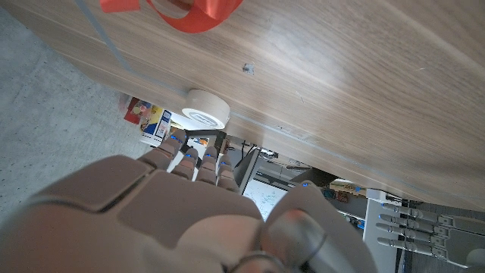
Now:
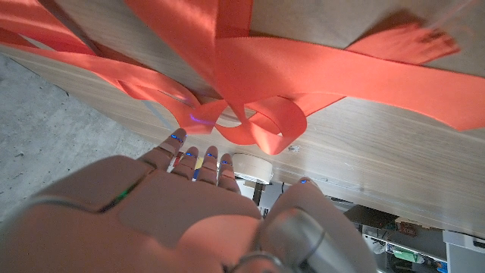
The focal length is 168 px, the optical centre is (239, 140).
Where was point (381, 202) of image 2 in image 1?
[326, 158]
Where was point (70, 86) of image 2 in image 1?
out of view
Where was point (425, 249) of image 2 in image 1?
[353, 211]
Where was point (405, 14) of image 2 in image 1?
out of view
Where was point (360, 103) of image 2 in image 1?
out of view
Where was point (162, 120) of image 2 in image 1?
[91, 19]
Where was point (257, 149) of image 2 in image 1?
[212, 77]
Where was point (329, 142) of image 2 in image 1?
[282, 51]
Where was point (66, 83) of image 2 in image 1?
out of view
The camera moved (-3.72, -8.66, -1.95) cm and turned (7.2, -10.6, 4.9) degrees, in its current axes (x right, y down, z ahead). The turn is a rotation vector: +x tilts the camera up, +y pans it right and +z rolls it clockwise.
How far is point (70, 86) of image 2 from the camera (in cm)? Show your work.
Same point in image 1: out of view, so can't triangulate
Estimated depth ≈ 32.0 cm
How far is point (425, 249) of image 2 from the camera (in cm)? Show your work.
Same point in image 1: (353, 211)
Lens distortion: small, but non-square pixels can throw off triangulation
Estimated depth ≈ 155.1 cm
